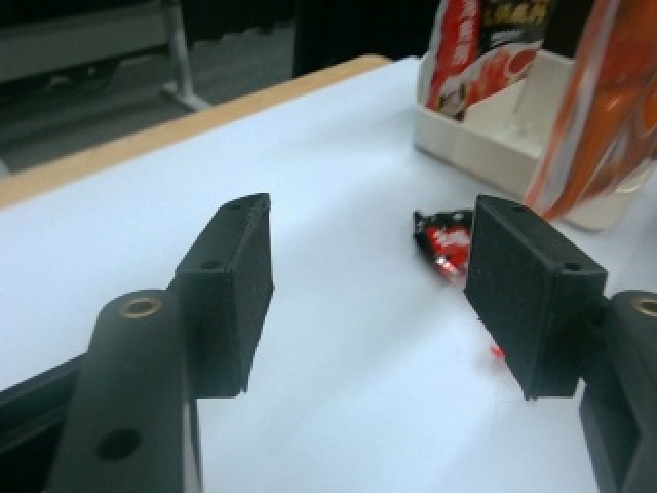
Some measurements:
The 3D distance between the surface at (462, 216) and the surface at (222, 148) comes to 24.8 cm.
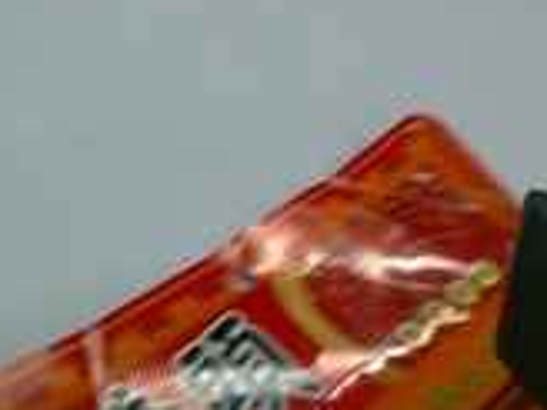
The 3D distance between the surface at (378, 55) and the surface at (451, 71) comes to 2.9 cm.
